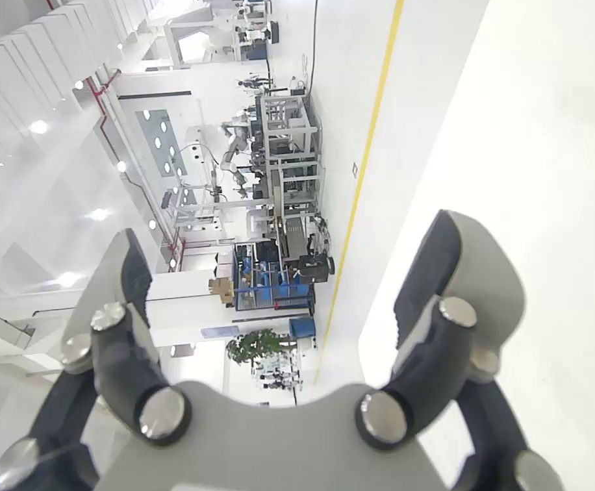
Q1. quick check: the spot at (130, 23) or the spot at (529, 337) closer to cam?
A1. spot at (529, 337)

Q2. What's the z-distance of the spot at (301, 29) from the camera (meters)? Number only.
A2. 4.31

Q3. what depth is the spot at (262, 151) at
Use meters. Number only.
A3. 4.27

